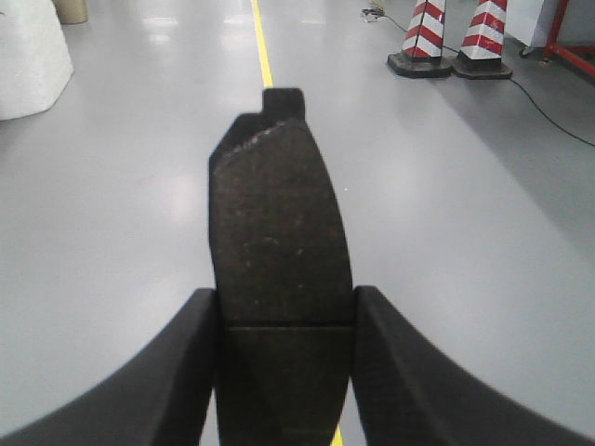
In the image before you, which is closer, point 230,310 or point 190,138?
point 230,310

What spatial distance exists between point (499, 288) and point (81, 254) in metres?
1.41

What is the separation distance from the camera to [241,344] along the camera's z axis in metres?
0.12

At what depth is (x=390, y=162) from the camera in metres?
2.11

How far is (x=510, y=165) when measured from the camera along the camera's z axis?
6.879ft

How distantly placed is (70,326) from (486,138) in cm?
201.9

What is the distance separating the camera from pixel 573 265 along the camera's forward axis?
157.3 cm

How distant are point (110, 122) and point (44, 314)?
4.217 feet

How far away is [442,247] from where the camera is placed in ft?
5.37

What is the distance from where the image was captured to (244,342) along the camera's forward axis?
0.12 m

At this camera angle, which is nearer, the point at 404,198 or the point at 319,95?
the point at 404,198

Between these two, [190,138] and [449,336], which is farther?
[190,138]

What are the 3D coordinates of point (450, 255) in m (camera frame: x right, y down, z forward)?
(0.576, 0.183, 1.601)

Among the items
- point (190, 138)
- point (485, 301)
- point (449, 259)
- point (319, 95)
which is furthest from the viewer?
point (319, 95)

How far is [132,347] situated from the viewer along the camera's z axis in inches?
49.75

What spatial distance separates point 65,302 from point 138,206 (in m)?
0.50

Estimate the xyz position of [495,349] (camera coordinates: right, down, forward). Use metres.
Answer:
(0.587, 0.410, 1.289)

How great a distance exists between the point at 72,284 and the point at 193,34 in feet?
8.70

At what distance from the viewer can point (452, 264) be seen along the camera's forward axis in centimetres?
157.0

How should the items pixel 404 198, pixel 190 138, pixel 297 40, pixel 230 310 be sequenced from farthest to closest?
pixel 297 40
pixel 190 138
pixel 404 198
pixel 230 310

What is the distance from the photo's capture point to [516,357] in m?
1.27

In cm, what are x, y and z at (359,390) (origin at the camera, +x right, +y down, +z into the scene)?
(1.9, 4.8, 11.7)

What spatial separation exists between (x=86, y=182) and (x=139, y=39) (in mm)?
1969
